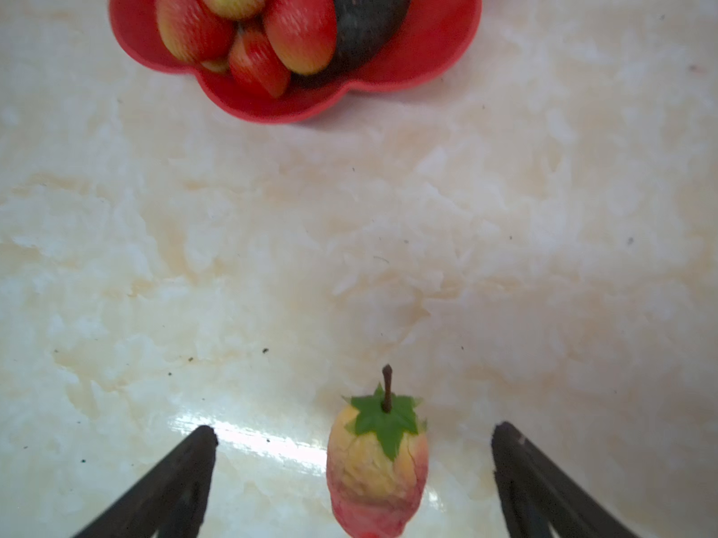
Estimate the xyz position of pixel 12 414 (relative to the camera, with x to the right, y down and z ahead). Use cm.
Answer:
(-22.0, 8.7, 18.6)

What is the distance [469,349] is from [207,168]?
206mm

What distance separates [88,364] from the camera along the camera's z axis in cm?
19.0

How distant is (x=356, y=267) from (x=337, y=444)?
0.094m

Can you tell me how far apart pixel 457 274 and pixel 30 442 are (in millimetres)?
284

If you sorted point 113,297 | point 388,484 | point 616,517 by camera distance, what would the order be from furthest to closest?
point 113,297, point 616,517, point 388,484

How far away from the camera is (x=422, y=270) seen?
0.192m

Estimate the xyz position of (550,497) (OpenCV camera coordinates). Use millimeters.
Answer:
(42, 47, 68)

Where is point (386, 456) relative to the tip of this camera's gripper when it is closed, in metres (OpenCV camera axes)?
(0.015, 0.024, 0.034)

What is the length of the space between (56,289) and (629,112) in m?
0.398

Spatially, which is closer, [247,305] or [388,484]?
[388,484]

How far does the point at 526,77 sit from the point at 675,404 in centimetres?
20.9

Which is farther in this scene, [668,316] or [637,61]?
[637,61]

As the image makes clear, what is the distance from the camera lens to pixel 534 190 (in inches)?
7.78

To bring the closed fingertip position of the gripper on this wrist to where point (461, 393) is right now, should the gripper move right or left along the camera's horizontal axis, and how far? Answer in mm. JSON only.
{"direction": "right", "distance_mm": 64}

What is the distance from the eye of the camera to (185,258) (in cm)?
19.9

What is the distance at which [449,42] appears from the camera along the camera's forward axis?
6.58 inches

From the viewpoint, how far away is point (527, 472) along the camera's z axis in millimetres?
76

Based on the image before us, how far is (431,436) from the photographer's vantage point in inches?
6.97

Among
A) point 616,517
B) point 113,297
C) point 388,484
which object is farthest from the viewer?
point 113,297

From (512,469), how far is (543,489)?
0.013 m

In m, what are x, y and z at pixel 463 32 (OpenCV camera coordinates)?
(0.056, -0.118, 0.162)

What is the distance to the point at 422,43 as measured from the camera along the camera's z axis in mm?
188

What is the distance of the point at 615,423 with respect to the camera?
0.175m

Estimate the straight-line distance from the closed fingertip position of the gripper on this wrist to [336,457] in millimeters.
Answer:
53

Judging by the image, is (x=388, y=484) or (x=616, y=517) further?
(x=616, y=517)

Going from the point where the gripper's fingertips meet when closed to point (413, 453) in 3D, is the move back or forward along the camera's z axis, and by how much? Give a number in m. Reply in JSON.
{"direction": "forward", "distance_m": 0.039}
